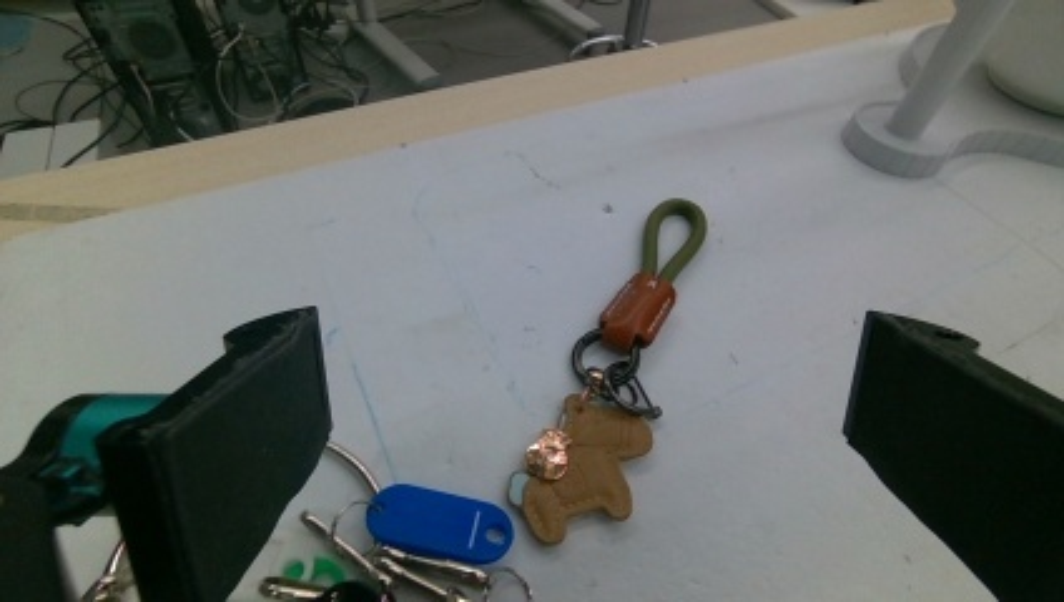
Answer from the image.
Query: Which one is more in the foreground, the orange tag at (633, 317) or the keychain at (570, 482)?
Result: The keychain.
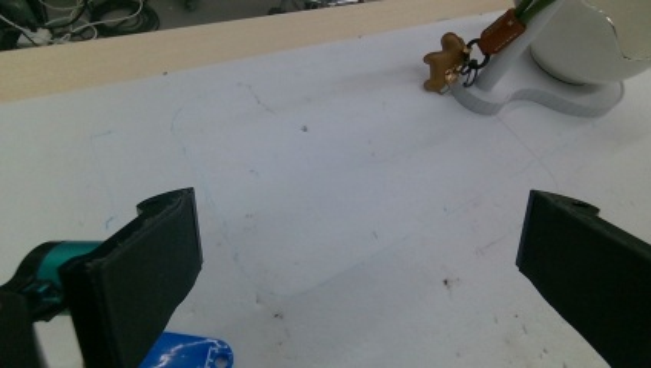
Query: Which one is more in the foreground, the small brown gingerbread-man charm at (446, 60) or the blue tag at (180, 350)?
Result: The blue tag.
